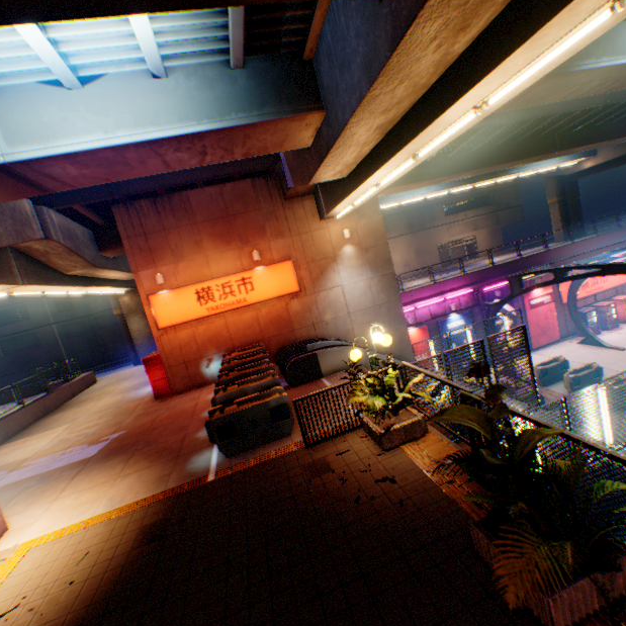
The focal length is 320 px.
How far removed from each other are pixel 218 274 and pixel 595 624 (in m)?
14.8

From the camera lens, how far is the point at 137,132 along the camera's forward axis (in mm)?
7274

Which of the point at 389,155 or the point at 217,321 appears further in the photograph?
the point at 217,321

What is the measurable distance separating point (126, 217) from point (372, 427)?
13.6 m

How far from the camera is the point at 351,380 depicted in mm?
7024

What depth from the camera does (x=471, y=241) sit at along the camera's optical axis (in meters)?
46.7

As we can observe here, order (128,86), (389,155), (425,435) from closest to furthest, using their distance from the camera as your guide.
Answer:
(425,435) < (128,86) < (389,155)

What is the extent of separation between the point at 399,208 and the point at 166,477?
1690 inches

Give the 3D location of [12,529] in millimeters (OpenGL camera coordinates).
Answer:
(-6770, -4886, -7325)

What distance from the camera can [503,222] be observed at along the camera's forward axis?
155 ft

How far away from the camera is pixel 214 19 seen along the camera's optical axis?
6.43m

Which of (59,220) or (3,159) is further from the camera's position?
(59,220)

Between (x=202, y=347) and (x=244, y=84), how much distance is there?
10.9 meters

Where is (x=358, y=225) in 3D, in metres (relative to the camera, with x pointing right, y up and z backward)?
(2.32, 4.48, -16.53)

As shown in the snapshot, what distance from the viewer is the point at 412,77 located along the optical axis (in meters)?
5.90

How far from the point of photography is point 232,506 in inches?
241

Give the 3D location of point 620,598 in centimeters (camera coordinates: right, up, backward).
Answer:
(303, -281, -318)

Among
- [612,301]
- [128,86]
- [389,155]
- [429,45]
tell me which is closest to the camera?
[429,45]

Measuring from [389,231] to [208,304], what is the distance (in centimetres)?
3404

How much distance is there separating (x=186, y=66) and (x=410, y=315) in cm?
1848

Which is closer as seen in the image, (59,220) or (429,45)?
(429,45)

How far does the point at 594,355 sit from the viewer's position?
21464 mm

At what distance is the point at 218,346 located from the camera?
50.5 ft
